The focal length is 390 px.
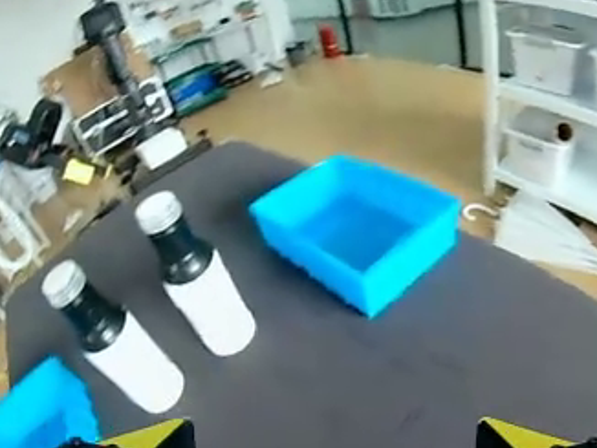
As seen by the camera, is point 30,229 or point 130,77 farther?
point 30,229

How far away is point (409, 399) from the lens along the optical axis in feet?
1.079

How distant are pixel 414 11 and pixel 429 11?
0.185 meters

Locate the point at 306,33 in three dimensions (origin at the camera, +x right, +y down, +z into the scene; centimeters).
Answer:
(3.3, -274.2, 507.8)

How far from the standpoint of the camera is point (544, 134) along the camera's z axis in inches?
52.83

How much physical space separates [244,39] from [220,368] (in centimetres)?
504.0

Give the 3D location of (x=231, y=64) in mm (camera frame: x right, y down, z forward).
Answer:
(-861, -1986, 4479)

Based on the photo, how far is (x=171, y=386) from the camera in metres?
0.383

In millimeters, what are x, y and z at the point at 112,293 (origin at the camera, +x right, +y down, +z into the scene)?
(-317, 104, 595)

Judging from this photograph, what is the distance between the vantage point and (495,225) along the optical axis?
1.506m

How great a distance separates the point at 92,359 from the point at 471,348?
1.254 ft

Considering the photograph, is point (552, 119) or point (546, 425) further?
point (552, 119)

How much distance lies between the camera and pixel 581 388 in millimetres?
275

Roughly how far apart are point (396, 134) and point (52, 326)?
2277 millimetres

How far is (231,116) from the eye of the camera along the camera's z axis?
3.570 meters

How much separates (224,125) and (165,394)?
3292 millimetres

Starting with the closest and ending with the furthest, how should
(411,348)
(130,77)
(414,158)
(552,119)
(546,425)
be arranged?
(546,425)
(411,348)
(552,119)
(414,158)
(130,77)

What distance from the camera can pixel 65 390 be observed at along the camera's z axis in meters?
0.358

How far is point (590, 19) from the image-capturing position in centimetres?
112.1

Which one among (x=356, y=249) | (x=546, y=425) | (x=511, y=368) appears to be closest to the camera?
(x=546, y=425)

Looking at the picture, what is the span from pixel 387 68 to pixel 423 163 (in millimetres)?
2021

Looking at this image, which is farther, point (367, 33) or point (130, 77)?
point (367, 33)

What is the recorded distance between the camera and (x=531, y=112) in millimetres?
1507
